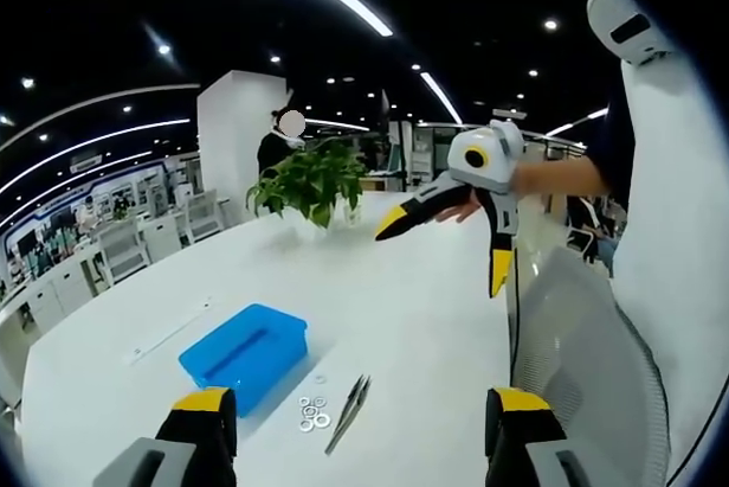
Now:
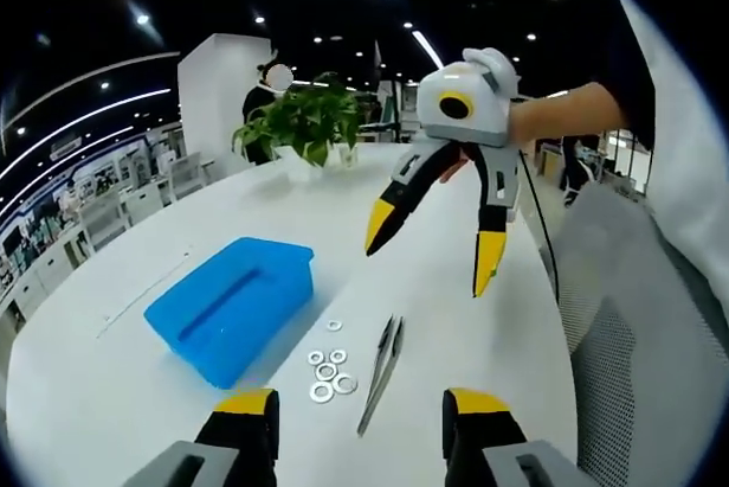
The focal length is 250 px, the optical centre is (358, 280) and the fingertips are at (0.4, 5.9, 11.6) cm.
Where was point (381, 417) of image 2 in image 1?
[345, 445]
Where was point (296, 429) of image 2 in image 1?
[284, 453]
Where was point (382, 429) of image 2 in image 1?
[343, 453]
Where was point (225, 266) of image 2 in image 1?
[240, 325]
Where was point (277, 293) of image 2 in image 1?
[279, 350]
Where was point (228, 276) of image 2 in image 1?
[243, 333]
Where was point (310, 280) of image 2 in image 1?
[305, 344]
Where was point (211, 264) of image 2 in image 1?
[230, 324]
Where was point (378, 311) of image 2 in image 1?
[354, 368]
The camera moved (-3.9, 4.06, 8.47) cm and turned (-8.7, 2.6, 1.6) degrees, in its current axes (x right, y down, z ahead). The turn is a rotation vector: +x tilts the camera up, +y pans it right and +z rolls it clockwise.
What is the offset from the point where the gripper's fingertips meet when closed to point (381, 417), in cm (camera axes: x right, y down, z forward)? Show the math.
Match in image 1: (345, 445)
Lens distortion: too large to triangulate
Estimated depth ~ 16.2 cm
Right of the camera ~ 1.7 cm
Down from the camera ~ 10.0 cm
From the fingertips = (right, down, depth) - fingertips = (1.7, 10.0, 16.2) - (0.4, 5.9, 11.6) = (1.3, 4.1, 4.6) cm
Is that point where the fingertips would close? no
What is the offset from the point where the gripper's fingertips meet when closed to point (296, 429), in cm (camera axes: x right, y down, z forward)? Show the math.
Match in image 1: (284, 453)
Lens distortion: too large to triangulate
Estimated depth ~ 15.4 cm
Right of the camera ~ -4.5 cm
Down from the camera ~ 10.8 cm
From the fingertips = (right, down, depth) - fingertips = (-4.5, 10.8, 15.4) - (0.4, 5.9, 11.6) = (-4.9, 4.9, 3.8) cm
Is that point where the fingertips would close? no
